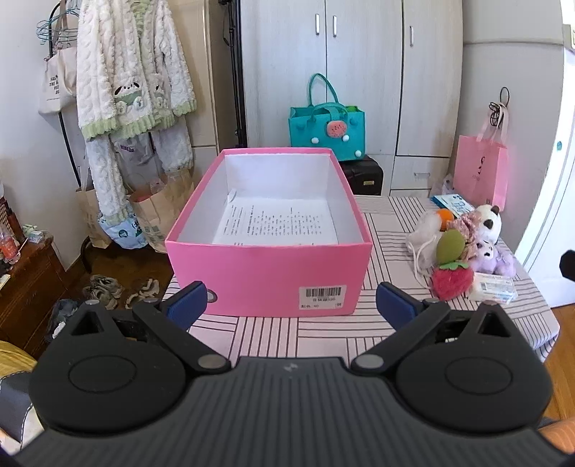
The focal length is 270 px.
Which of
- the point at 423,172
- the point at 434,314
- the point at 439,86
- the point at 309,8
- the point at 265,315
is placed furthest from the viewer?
the point at 423,172

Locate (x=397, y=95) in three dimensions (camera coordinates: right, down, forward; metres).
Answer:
(0.487, -0.569, 1.046)

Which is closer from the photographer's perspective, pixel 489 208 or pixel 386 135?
pixel 489 208

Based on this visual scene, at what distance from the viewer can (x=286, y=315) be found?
297 mm

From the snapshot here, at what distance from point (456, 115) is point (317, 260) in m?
1.305

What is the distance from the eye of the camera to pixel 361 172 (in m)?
1.014

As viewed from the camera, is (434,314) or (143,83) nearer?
(434,314)

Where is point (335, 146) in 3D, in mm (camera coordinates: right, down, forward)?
(176, -289, 996)

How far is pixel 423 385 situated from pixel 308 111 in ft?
3.652

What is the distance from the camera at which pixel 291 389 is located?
0.048m

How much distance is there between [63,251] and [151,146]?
29.96 inches

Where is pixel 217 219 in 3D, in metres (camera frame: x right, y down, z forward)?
(-0.122, -0.004, 0.443)

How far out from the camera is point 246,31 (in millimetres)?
883

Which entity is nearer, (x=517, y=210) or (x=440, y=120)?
(x=517, y=210)

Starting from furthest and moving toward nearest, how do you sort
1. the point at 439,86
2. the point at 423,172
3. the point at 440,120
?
the point at 423,172
the point at 440,120
the point at 439,86

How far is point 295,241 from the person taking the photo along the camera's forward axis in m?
0.418

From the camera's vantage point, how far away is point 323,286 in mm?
267

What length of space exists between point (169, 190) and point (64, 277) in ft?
1.943

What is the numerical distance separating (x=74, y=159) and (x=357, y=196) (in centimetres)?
141.0

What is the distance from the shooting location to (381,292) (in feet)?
0.436

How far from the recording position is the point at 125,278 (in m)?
1.204

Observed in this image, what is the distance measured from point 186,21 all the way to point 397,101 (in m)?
1.040

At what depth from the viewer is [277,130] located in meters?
1.125
